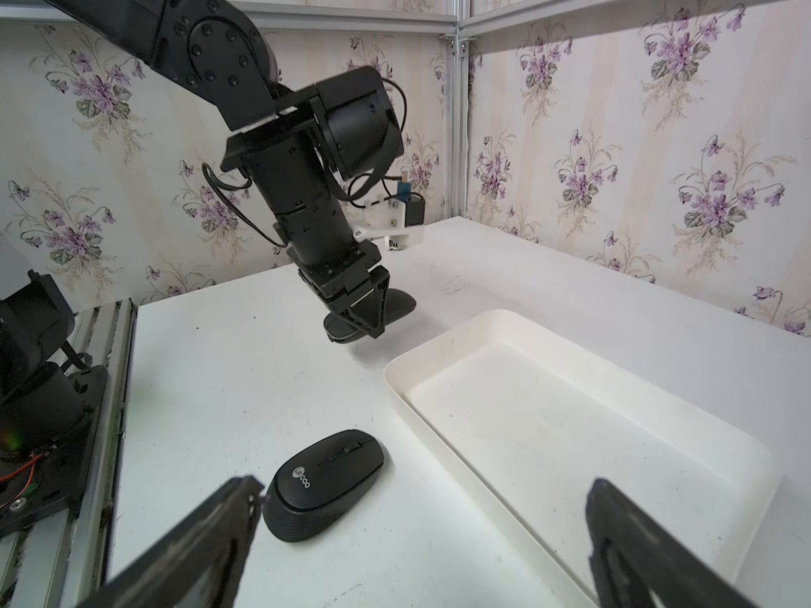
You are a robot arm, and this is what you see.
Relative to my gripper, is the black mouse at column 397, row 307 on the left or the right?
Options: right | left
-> left
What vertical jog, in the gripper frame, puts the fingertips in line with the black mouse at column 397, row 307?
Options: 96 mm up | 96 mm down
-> 96 mm down
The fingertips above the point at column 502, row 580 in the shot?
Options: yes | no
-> yes
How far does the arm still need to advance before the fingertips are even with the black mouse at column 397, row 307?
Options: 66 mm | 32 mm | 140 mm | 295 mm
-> 295 mm
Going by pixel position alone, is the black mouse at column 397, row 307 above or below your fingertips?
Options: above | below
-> above
